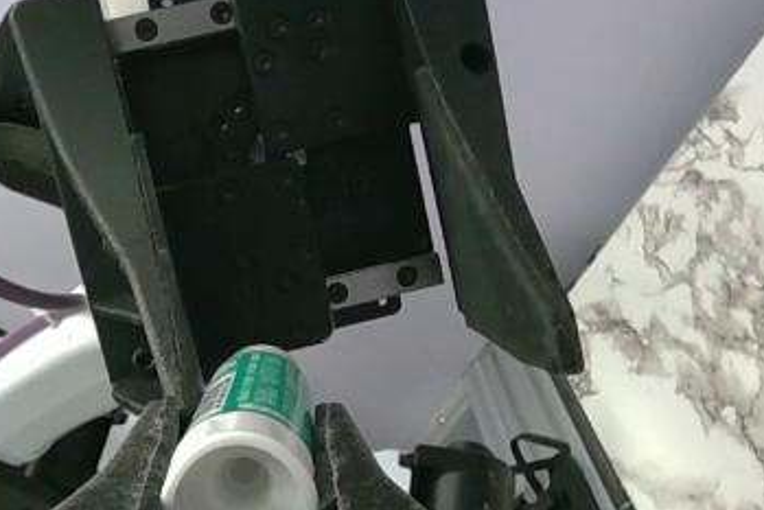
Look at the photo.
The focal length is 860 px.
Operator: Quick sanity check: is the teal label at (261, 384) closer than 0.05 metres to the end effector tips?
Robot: yes
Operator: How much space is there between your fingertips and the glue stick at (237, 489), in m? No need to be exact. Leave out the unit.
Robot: 0.05
